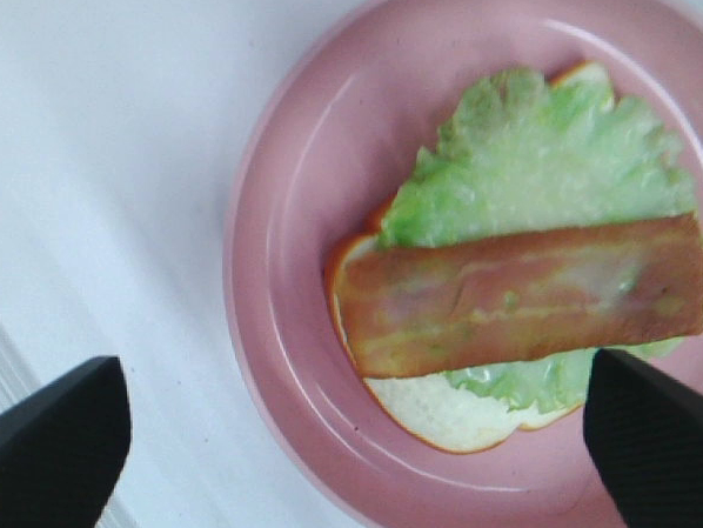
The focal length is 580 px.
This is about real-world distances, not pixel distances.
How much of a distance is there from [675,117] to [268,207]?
0.509 ft

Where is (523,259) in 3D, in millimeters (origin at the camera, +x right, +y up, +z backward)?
(59, 2, -197)

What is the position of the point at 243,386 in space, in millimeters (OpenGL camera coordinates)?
(-43, -49, -235)

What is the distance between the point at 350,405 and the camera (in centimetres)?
23.0

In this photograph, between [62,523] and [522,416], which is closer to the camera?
[62,523]

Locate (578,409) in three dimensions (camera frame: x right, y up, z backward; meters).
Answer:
(0.090, -0.057, -0.232)

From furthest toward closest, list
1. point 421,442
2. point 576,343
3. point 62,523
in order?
point 421,442 > point 576,343 > point 62,523

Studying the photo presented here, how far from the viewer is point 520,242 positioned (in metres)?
0.200

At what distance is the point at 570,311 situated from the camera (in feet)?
0.650

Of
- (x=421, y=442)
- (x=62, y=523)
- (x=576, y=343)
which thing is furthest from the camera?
(x=421, y=442)

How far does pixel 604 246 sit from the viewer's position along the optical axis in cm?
20.0

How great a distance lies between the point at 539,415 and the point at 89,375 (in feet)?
0.544

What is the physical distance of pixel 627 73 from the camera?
20.9cm

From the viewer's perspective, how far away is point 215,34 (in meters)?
0.216

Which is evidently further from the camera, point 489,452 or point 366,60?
point 489,452

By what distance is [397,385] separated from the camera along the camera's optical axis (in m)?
0.214

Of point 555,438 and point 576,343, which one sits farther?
point 555,438

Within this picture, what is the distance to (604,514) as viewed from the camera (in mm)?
224

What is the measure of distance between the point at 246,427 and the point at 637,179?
176 millimetres

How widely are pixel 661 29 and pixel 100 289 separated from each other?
0.226 meters

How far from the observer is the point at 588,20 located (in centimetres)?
20.3

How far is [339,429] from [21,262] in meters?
0.137
